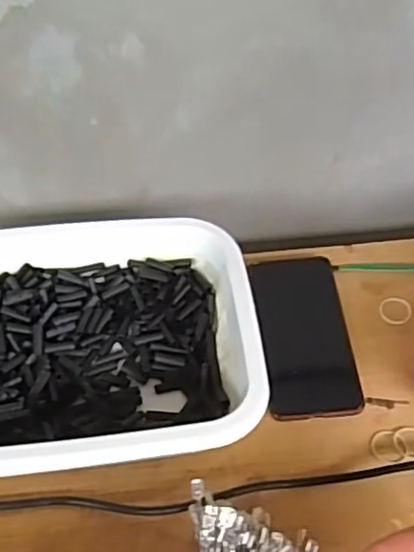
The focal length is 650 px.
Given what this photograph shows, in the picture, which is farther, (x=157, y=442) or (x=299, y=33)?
(x=299, y=33)

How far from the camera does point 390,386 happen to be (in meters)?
0.541

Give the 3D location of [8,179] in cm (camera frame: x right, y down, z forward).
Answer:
(-18.8, -9.0, 62.8)

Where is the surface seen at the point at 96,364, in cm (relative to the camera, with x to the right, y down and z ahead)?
(-9.2, 7.4, 53.2)

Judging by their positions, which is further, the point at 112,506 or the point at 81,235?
the point at 81,235

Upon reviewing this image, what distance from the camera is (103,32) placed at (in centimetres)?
53.9

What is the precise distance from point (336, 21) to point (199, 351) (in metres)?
0.289

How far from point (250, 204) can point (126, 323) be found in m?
0.187

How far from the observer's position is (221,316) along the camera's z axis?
0.533 metres

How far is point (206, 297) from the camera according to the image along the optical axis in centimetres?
55.9

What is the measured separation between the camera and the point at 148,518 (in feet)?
1.544

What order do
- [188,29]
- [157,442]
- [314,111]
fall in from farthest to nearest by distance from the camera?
1. [314,111]
2. [188,29]
3. [157,442]

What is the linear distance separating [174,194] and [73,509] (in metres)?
0.312

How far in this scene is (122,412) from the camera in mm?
503

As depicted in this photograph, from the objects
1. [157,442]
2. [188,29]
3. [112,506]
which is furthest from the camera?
[188,29]

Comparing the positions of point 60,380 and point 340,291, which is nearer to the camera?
point 60,380

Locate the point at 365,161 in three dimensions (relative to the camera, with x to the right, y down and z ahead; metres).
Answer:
(0.155, -0.110, 0.649)

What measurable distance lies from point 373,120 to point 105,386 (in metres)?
0.347

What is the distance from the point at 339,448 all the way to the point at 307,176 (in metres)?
0.273

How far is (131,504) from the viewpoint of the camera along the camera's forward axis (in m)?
0.482

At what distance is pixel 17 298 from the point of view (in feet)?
1.777

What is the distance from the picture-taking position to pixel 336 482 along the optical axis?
19.09 inches

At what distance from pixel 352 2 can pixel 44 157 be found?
295 mm
